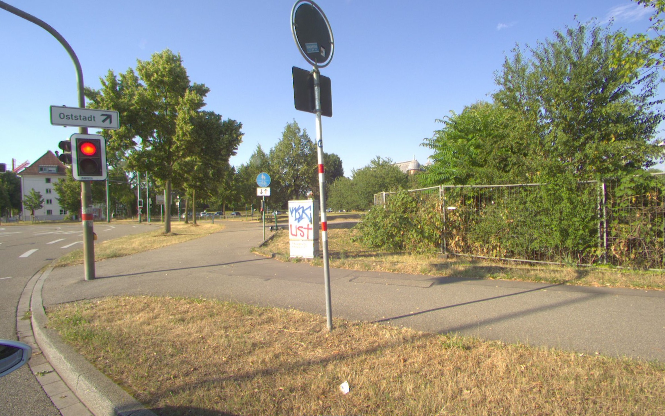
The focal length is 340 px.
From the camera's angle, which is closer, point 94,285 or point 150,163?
point 94,285

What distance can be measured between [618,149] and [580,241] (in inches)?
74.7

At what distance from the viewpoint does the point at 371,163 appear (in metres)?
64.1

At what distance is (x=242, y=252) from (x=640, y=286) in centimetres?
988

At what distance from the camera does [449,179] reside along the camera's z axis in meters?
11.0

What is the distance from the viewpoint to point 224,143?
1764 centimetres

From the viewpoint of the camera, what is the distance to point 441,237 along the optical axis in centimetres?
966

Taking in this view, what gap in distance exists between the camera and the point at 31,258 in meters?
11.7

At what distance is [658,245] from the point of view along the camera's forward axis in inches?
278

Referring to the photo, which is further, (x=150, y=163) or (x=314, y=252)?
(x=150, y=163)

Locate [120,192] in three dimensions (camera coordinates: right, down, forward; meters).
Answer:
(-36.95, -3.64, 59.08)

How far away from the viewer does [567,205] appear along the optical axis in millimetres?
7632

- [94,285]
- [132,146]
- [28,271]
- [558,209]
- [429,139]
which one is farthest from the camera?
[132,146]

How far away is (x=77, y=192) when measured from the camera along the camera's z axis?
5663 centimetres

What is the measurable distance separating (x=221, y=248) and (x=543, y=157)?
10669 mm

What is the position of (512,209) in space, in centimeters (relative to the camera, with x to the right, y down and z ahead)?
(440, -12, 833)

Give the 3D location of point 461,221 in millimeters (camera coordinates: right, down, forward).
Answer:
(3437, 174, 9071)

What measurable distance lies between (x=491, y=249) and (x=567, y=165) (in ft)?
8.19

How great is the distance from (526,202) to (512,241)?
177 centimetres

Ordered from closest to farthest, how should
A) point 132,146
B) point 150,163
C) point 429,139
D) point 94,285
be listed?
point 94,285, point 429,139, point 132,146, point 150,163

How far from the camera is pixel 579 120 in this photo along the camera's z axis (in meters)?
6.99

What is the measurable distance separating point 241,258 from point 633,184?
9.33 m
